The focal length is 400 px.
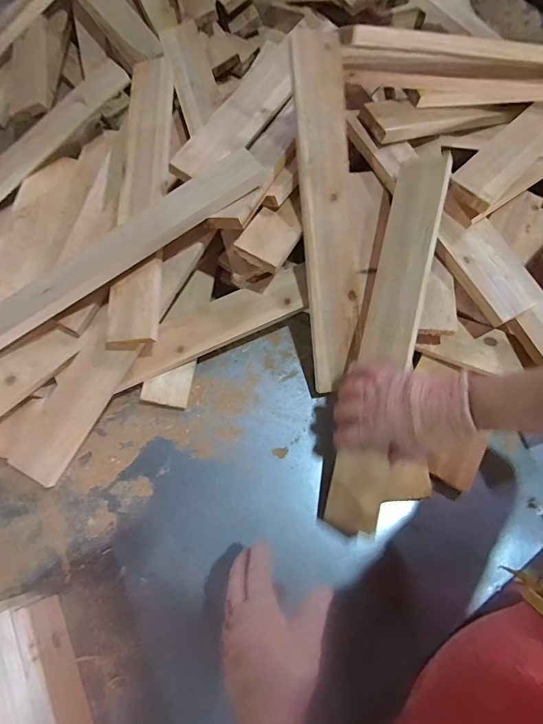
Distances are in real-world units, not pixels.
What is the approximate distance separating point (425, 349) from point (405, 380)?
0.151 m

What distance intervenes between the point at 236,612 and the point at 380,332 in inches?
14.79

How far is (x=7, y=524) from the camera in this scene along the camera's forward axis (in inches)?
22.49

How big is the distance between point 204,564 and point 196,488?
102mm

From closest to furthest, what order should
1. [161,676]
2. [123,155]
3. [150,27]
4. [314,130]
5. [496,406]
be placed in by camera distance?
[496,406] → [161,676] → [314,130] → [123,155] → [150,27]

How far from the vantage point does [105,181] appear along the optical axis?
0.671 meters

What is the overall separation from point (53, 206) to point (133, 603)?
2.082 feet

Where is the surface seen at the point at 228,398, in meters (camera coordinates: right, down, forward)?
(-0.068, 0.058, 0.638)

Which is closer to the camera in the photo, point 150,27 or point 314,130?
point 314,130

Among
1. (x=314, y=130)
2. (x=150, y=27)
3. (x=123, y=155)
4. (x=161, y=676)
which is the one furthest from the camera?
(x=150, y=27)

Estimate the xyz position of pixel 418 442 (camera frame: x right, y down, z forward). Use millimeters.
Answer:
(167, 92, 457)

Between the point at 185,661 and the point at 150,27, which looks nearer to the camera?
the point at 185,661

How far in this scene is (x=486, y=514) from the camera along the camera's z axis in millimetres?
578

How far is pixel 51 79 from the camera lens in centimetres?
84.1

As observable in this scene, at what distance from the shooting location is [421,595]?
535 mm

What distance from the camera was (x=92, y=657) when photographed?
51.0cm

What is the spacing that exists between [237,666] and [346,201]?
1.893 feet

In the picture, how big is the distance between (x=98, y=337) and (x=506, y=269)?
605 millimetres

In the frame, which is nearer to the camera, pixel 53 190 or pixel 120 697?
pixel 120 697

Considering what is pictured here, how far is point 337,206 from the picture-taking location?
0.581m

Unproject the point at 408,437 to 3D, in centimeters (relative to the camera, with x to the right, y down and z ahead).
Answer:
(15.7, 8.6, 46.0)

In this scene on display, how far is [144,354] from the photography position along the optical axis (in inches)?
23.88

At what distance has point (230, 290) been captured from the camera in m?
0.689
